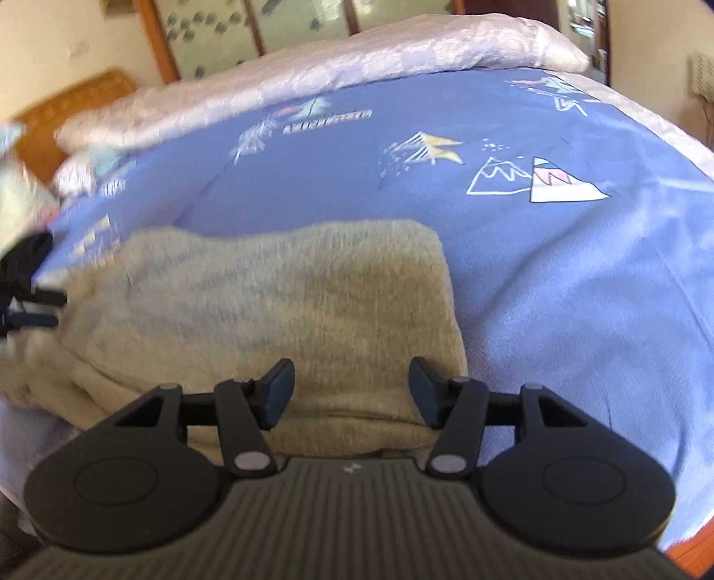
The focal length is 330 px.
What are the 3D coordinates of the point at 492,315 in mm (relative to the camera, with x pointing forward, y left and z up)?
(185, -84, -18)

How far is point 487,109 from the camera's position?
1.508 feet

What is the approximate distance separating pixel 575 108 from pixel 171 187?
72.4 centimetres

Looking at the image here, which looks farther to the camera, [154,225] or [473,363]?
[154,225]

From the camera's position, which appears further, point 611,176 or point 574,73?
point 574,73

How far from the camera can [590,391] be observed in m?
0.13

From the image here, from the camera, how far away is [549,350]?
156mm

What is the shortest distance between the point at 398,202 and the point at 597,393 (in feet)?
0.74

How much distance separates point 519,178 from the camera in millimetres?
291

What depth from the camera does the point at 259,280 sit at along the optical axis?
18.3cm

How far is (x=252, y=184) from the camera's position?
1.372ft

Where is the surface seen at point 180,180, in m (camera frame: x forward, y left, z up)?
(0.527, 0.310, 0.190)

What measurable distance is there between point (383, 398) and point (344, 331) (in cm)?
3.7

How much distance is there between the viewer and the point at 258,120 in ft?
2.30

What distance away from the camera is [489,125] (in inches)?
16.07

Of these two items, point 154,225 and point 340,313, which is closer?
point 340,313

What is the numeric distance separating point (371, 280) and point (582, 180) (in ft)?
0.89

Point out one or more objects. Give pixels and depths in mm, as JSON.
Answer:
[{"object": "blue bedsheet", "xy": [558, 268], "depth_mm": 198}, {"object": "grey pants", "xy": [285, 290], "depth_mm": 173}]
